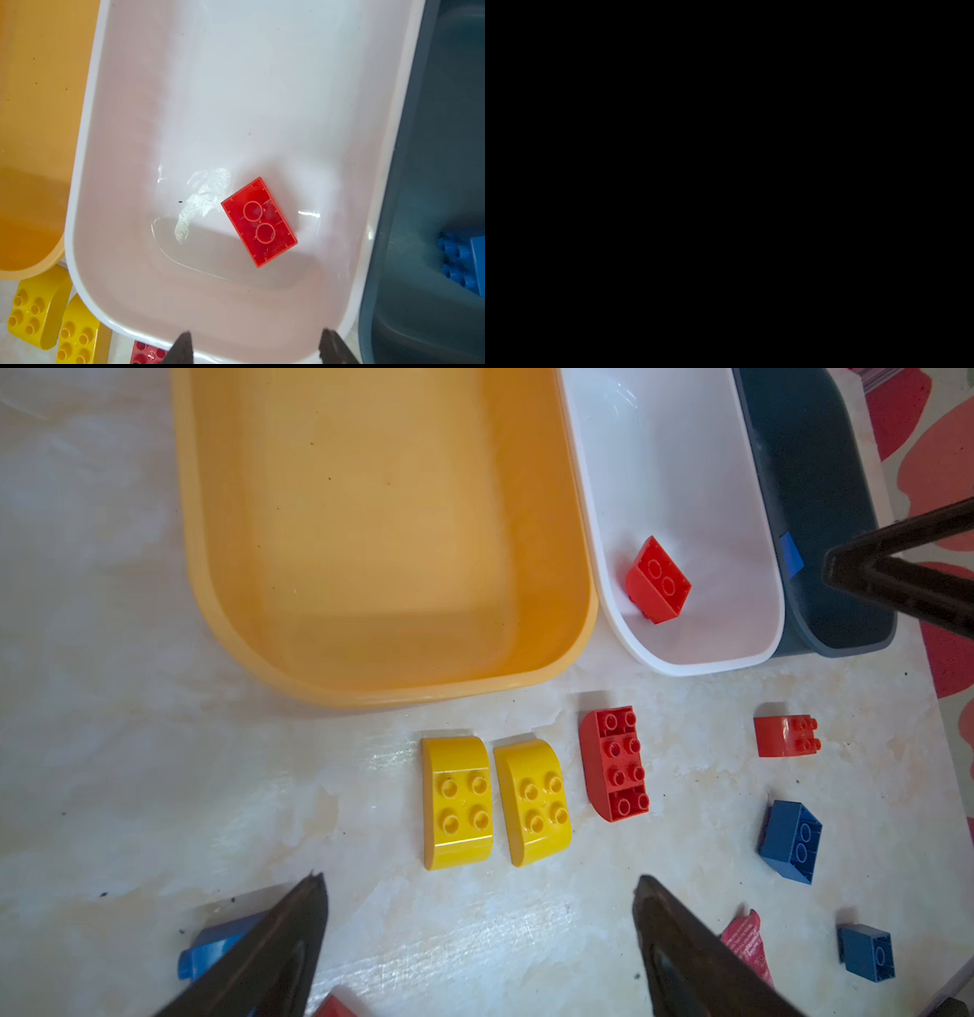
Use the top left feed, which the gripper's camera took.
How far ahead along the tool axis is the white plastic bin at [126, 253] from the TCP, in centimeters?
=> The forward offset of the white plastic bin at [126, 253] from the gripper's fingertips along the gripper's pointing direction is 9.0 cm.
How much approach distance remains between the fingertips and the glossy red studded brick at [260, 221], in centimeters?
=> Depth-wise, along the approach, the glossy red studded brick at [260, 221] lies in front of the fingers by 9.2 cm.
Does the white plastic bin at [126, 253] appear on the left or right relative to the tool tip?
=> Measured against the claw, the white plastic bin at [126, 253] lies left.
